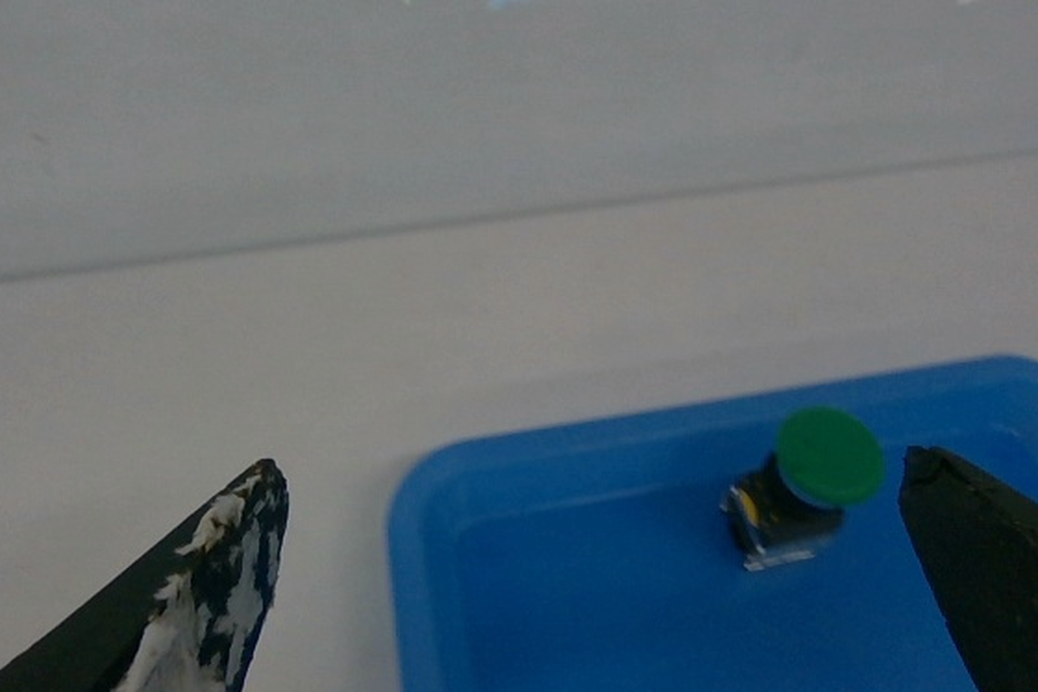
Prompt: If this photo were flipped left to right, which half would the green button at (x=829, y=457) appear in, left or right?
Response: left

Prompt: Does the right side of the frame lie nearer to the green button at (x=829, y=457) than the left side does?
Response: yes

